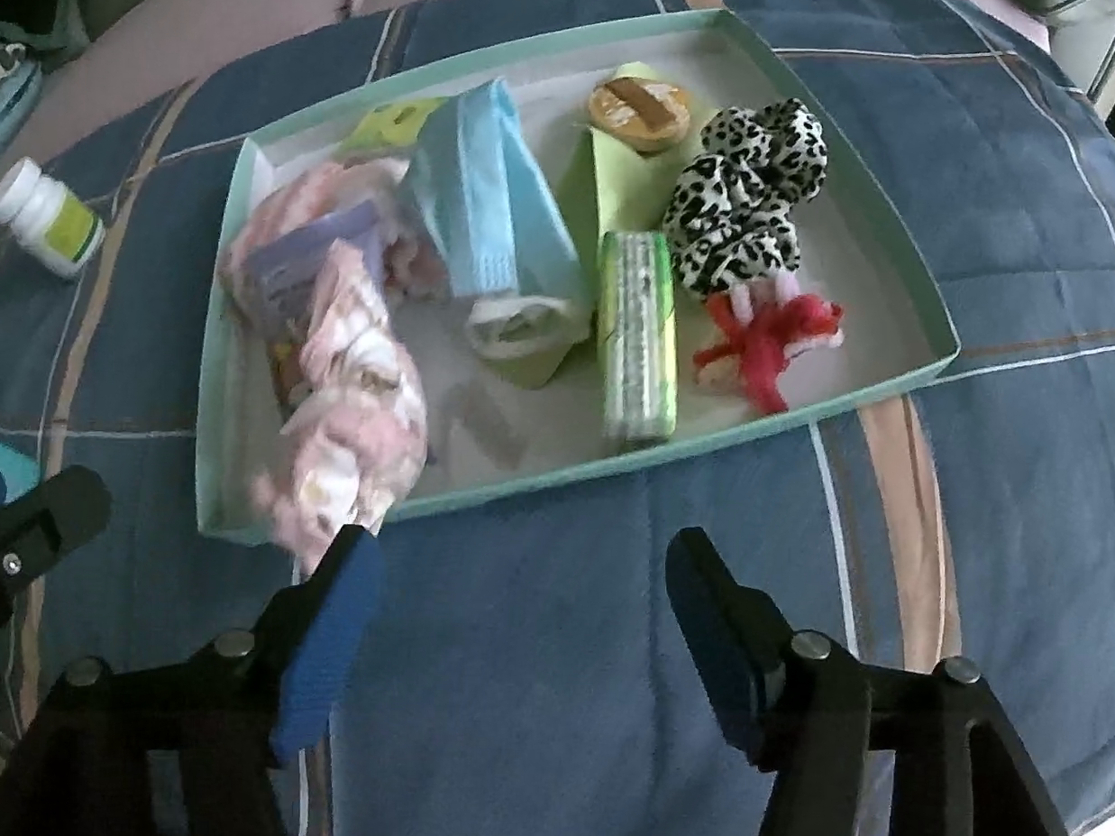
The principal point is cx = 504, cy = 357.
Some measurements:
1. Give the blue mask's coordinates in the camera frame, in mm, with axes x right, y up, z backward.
(-12, 64, -174)
